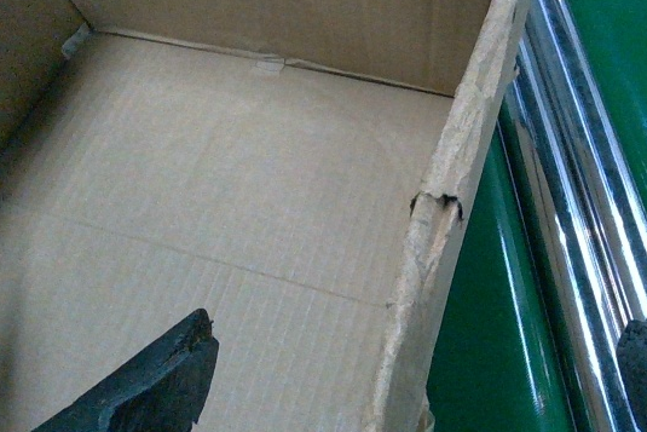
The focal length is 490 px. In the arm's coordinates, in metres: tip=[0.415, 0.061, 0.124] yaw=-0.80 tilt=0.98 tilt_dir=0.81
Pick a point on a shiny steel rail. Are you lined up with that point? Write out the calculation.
Shiny steel rail: at (573, 268)
Where the gripper would land if it went straight down: (411, 323)
Offset right in the picture ≈ 0.103 m
Offset up in the picture ≈ 0.077 m
Picture right, in the arm's axes = (cos(yaw), sin(yaw)) = (cos(-0.80), sin(-0.80)) = (0.697, -0.717)
Picture up, in the arm's axes = (-sin(yaw), cos(yaw)) = (0.717, 0.697)
Move = offset right * picture right + offset up * picture up = 0.103 * (0.697, -0.717) + 0.077 * (0.717, 0.697) = (0.127, -0.020) m
New position = tip + move = (0.415, 0.061) + (0.127, -0.020) = (0.542, 0.041) m
Length of the move = sqrt(0.127^2 + (-0.020)^2) = 0.129 m
Lined up (within 0.02 m)? 0.129 >= 0.02, so no
